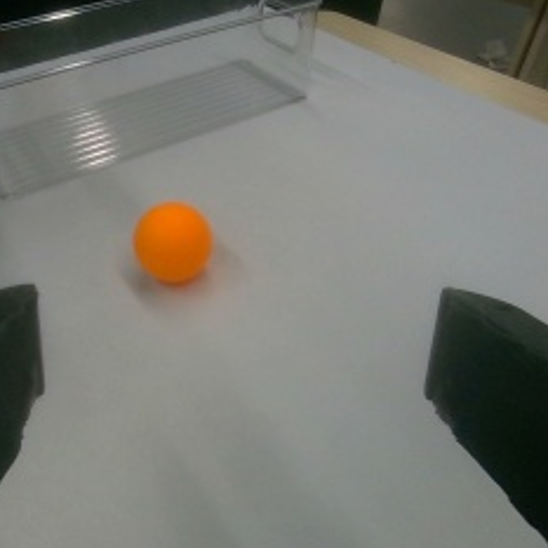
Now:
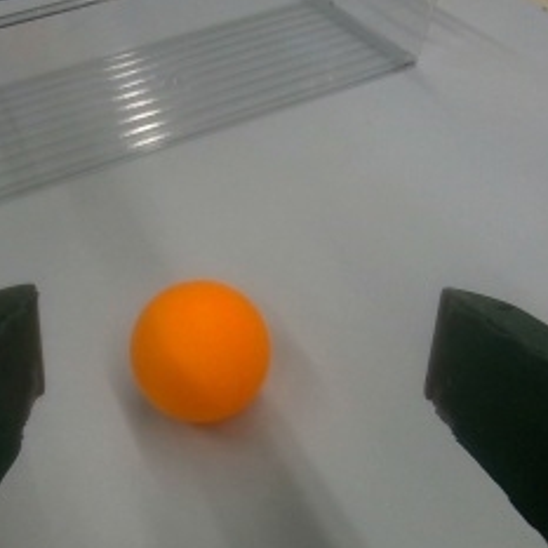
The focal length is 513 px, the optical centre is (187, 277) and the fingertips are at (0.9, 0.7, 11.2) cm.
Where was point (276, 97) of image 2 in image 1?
[215, 121]
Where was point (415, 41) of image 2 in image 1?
[303, 83]
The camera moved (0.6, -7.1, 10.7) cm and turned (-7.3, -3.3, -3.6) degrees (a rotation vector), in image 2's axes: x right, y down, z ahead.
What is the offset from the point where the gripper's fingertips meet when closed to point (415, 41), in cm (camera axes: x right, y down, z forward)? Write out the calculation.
Match in image 1: (303, 83)
Lens distortion: small
With the camera's turn undone = (303, 83) rotated by (7.3, 3.3, 3.6) degrees = (358, 10)
Parallax in x = 358 - 415 = -57 px
Pixels from centre = 358 - 187 = 171 px
Depth = (focal length * move right - pixels from centre * move ahead) / parallax = (513 * 0.6 - 171 * 10.7) / (-57) = (307.8 - 1829.7) / (-57) = -1521.9 / (-57) = 26.7 cm
Right of the camera: about 12.0 cm
Down from the camera: about -12.4 cm
From the fingertips = (right, down, depth) - fingertips = (12.0, -12.4, 26.7) - (0.9, 0.7, 11.2) = (11.1, -13.1, 15.5) cm
Between the fingers? no
